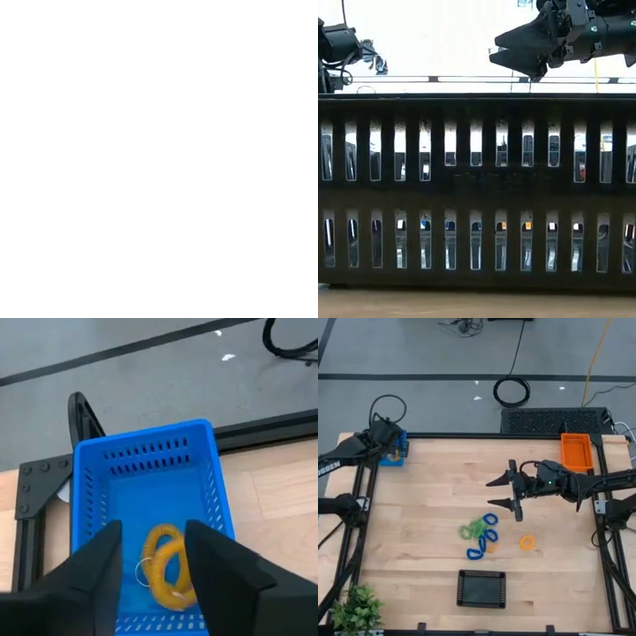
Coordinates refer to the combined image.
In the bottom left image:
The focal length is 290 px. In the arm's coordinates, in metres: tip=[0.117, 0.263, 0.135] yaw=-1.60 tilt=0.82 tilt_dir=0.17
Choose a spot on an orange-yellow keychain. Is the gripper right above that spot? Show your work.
Orange-yellow keychain: pixel (165, 570)
Where the gripper would land: (173, 576)
Error right in the picture ≈ -0.006 m
Error up in the picture ≈ 0.005 m
Picture right, in the arm's axes = (cos(yaw), sin(yaw)) = (cos(-1.60), sin(-1.60)) = (-0.029, -1.000)
Picture up, in the arm's axes = (-sin(yaw), cos(yaw)) = (1.000, -0.029)
Move = error right × picture right + error up × picture up = -0.006 × (-0.029, -1.000) + 0.005 × (1.000, -0.029) = (0.005, 0.006) m
New position = tip + move = (0.117, 0.263) + (0.005, 0.006) = (0.122, 0.269) m
Length of the move = √(0.005² + 0.006²) = 0.008 m
Lined up (within 0.02 m)? 0.008 < 0.02, so yes
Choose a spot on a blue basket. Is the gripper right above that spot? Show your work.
Blue basket: pixel (96, 486)
Where the gripper would land: (173, 576)
Error right in the picture ≈ -0.060 m
Error up in the picture ≈ 0.075 m
Picture right, in the arm's axes = (cos(yaw), sin(yaw)) = (cos(-1.60), sin(-1.60)) = (-0.029, -1.000)
Picture up, in the arm's axes = (-sin(yaw), cos(yaw)) = (1.000, -0.029)
Move = error right × picture right + error up × picture up = -0.060 × (-0.029, -1.000) + 0.075 × (1.000, -0.029) = (0.077, 0.058) m
New position = tip + move = (0.117, 0.263) + (0.077, 0.058) = (0.194, 0.321) m
Length of the move = √(0.077² + 0.058²) = 0.096 m
Lined up (within 0.02 m)? 0.096 ≥ 0.02, so no
